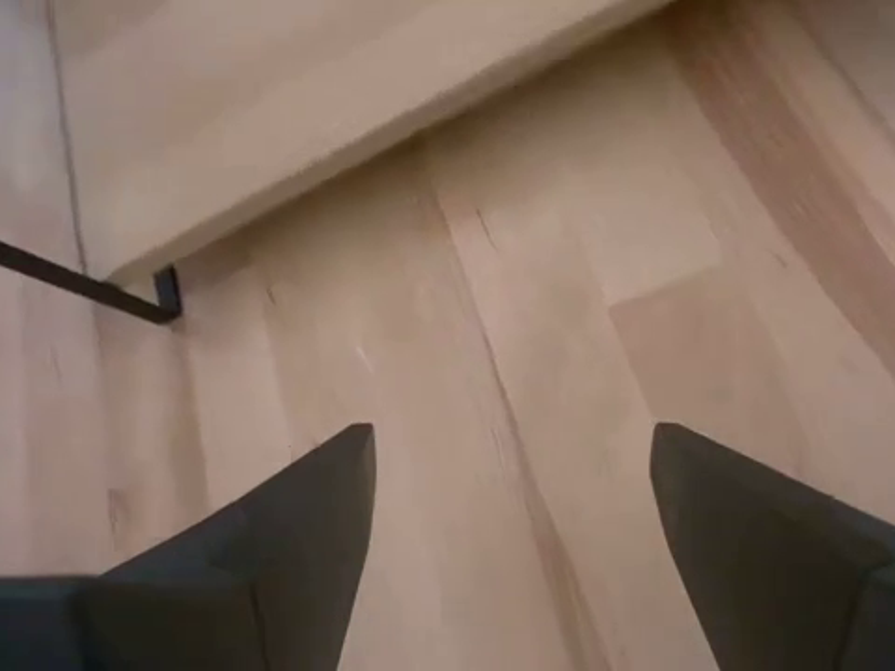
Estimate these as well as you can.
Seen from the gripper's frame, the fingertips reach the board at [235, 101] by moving 11 centimeters left, 6 centimeters up and 17 centimeters forward.
